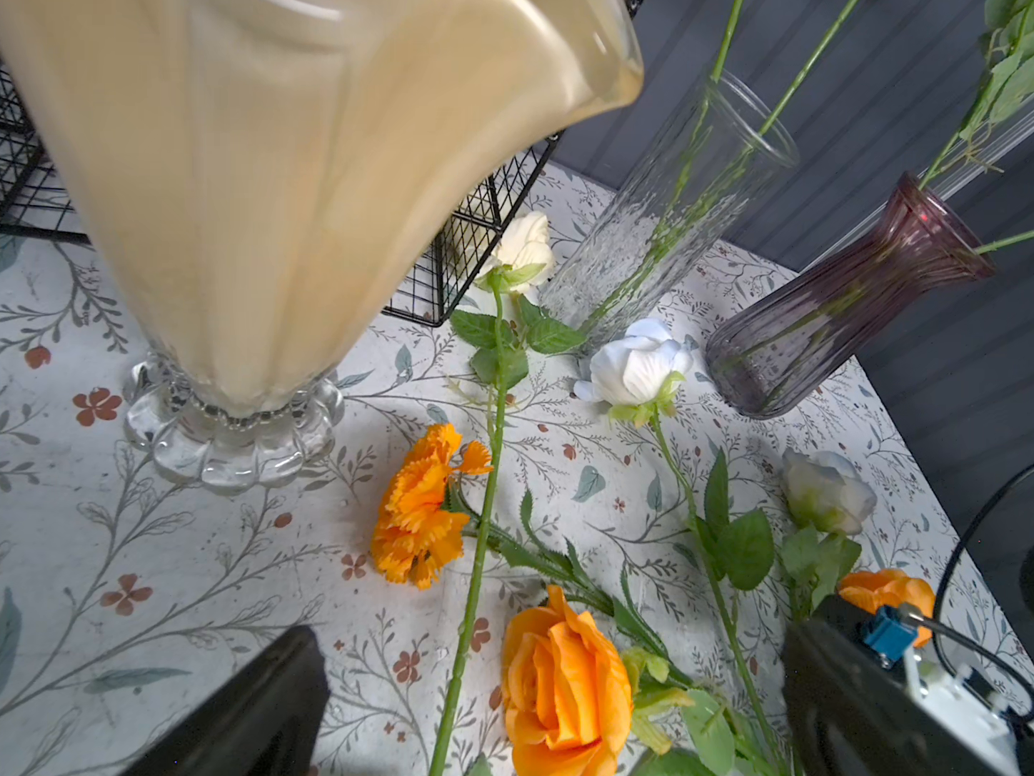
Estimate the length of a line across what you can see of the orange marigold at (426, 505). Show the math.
Actual size ≈ 3.9 cm
Edges: (386, 491), (467, 519)
Size in pixels = √((467 − 386)² + (519 − 491)²) = 86 px
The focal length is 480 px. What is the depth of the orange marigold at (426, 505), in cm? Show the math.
Distance = focal length × actual size ÷ size in pixels = 480 × 3.9 ÷ 86 = 21.8 cm
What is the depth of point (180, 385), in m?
0.192
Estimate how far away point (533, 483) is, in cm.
30.6
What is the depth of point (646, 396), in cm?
34.5
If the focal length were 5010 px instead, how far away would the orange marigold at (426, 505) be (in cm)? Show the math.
Distance = focal length × actual size ÷ size in pixels = 5010 × 3.9 ÷ 86 = 227.2 cm
